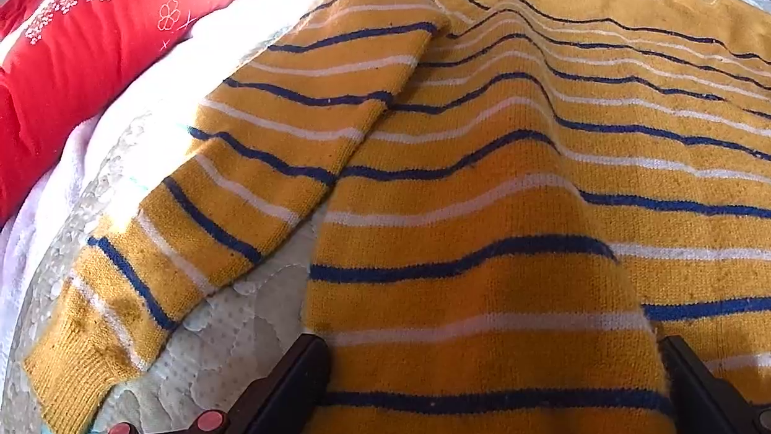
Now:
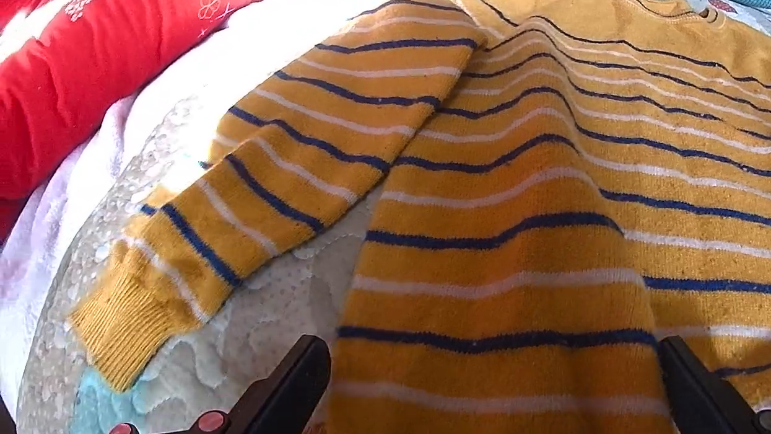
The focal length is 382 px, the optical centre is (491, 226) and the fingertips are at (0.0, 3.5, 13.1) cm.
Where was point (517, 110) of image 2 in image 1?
[484, 99]
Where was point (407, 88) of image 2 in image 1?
[358, 85]
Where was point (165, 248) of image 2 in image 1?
[103, 287]
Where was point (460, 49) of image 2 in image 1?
[416, 34]
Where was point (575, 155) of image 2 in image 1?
[555, 155]
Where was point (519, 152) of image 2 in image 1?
[487, 151]
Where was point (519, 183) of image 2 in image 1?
[486, 191]
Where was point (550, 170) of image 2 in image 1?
[526, 178]
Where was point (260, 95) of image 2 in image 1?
[207, 106]
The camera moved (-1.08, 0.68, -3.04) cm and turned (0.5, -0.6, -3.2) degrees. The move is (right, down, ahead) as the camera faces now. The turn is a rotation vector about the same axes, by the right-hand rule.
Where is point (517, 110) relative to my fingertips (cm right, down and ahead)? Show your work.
Match in image 1: (484, 99)
Lens distortion: small
Without the rotation = (484, 99) rotated by (-0.5, 0.6, 3.2) degrees = (495, 103)
Shift in x = 495 - 517 = -22 px
Pixels from centre = 495 - 491 = 4 px
Depth = (focal length · move right - pixels from centre · move ahead) / shift = (382 · (-1.08) - 4 · (-3.04)) / (-22) = (-412.56 - (-12.16)) / (-22) = -400.4 / (-22) = 18.2 cm
Right of the camera ≈ 1.3 cm
Down from the camera ≈ -5.7 cm
Offset = (right, down, depth) - fingertips = (1.3, -5.7, 18.2) - (0.0, 3.5, 13.1) = (1.3, -9.2, 5.1) cm
Between the fingers? no
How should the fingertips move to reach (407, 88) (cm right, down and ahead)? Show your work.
Match in image 1: (358, 85)
Lens distortion: too large to triangulate
Depth by eye ≈ 19.1 cm
Right of the camera ≈ -4.5 cm
Down from the camera ≈ -7.3 cm
Offset = (right, down, depth) - fingertips = (-4.5, -7.3, 19.1) - (0.0, 3.5, 13.1) = (-4.5, -10.8, 6.0) cm
Between the fingers? no
